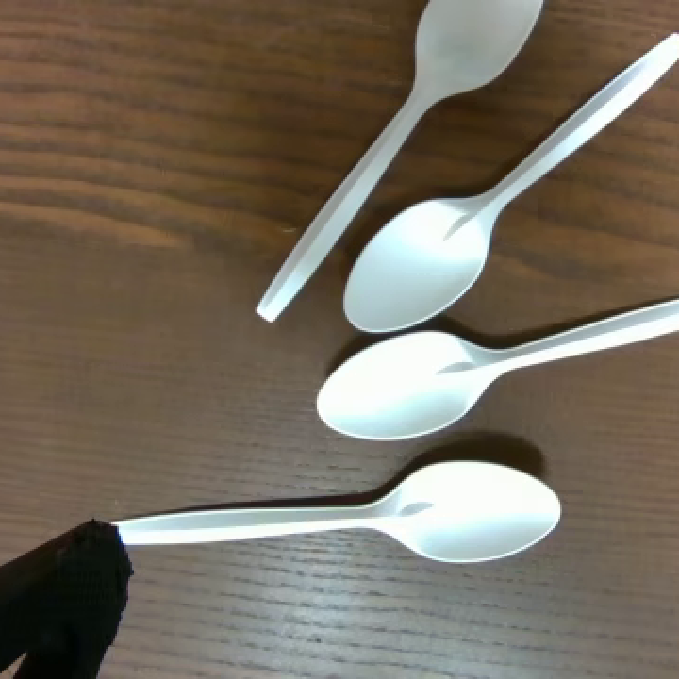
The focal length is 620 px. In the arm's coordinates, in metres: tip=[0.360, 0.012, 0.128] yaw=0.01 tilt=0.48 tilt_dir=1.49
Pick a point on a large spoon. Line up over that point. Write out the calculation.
Large spoon: at (466, 512)
Spot straight below the gripper: (387, 440)
Offset right in the image: about 0.029 m
Offset up in the image: about -0.026 m
Image right, in the arm's axes = (cos(yaw), sin(yaw)) = (cos(0.01), sin(0.01)) = (1.000, 0.010)
Image up, in the arm's axes = (-sin(yaw), cos(yaw)) = (-0.010, 1.000)
Move = offset right * image right + offset up * image up = 0.029 * (1.000, 0.010) + (-0.026) * (-0.010, 1.000) = (0.029, -0.026) m
New position = tip + move = (0.360, 0.012) + (0.029, -0.026) = (0.389, -0.014) m
Length of the move = sqrt(0.029^2 + (-0.026)^2) = 0.039 m
Lined up before moving (within 0.02 m)? 0.039 >= 0.02, so no
